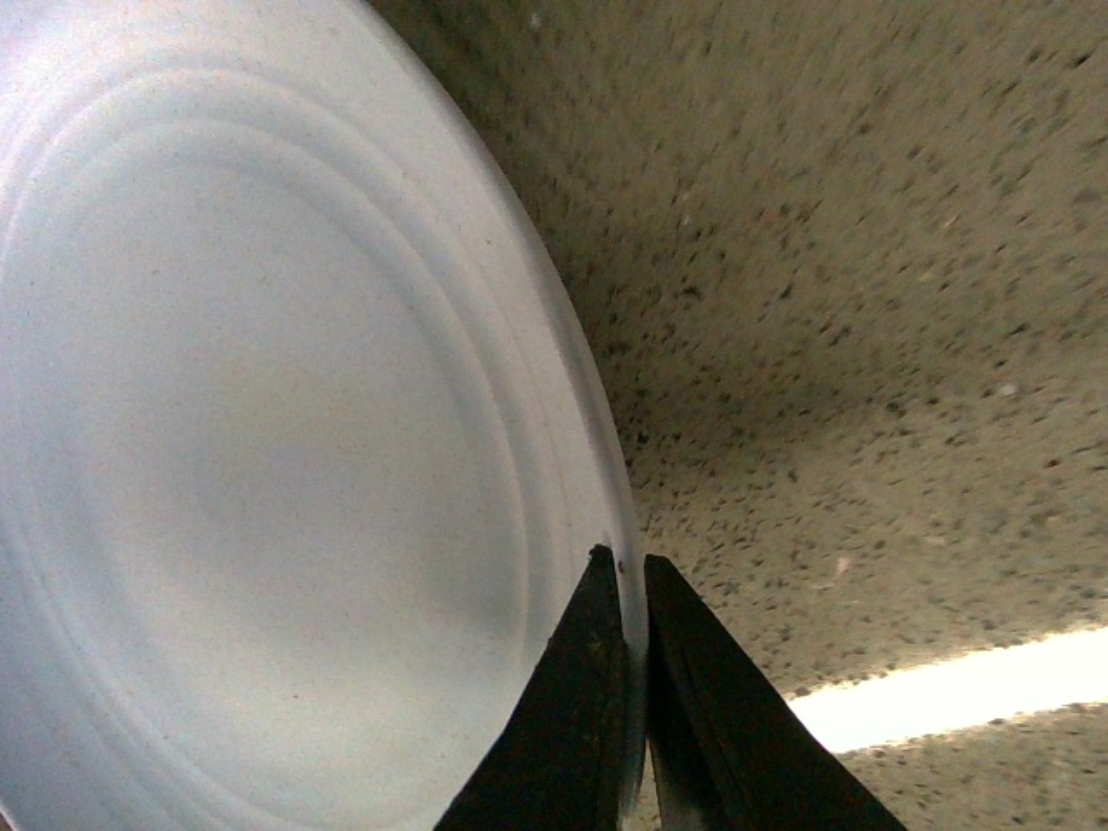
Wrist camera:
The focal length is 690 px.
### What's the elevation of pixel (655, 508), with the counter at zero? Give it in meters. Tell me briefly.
Measured up from the counter, pixel (655, 508) is at 0.000 m.

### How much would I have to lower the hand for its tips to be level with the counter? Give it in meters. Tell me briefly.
The fingertips are 0.062 m off the counter.

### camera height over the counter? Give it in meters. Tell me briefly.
The lens's height over the counter is 0.157 m.

